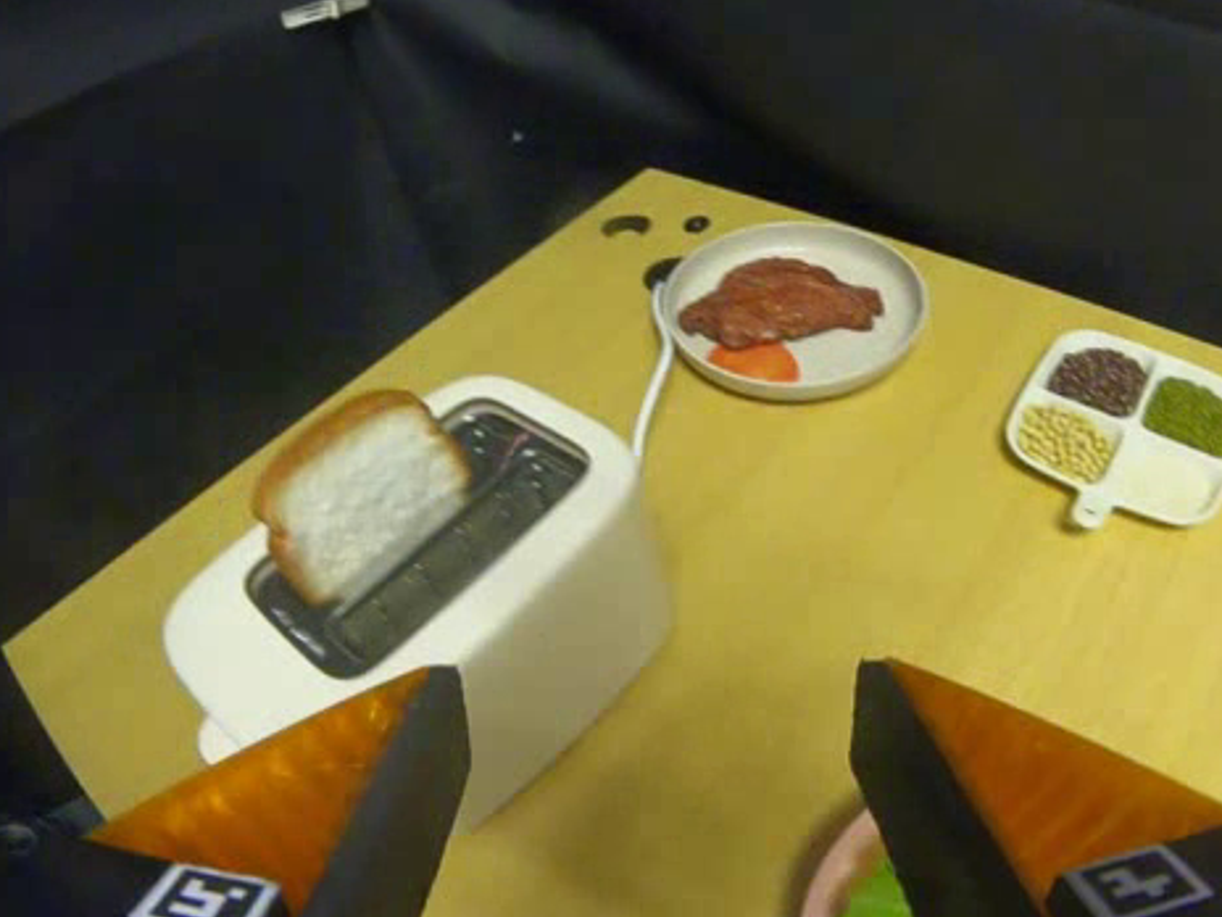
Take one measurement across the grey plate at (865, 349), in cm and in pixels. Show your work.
Real size ≈ 20.6 cm
Edge pixels: (654, 312), (925, 312)
Size in pixels = 925 - 654 = 271 px
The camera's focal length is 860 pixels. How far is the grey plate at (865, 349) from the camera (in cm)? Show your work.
Distance from the camera = focal length · real size / size in pixels = 860 · 20.6 / 271 = 65.4 cm
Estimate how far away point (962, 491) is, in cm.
49.9
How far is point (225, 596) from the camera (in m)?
0.29
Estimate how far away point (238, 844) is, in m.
0.08
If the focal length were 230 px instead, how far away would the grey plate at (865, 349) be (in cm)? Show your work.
Distance from the camera = focal length · real size / size in pixels = 230 · 20.6 / 271 = 17.5 cm
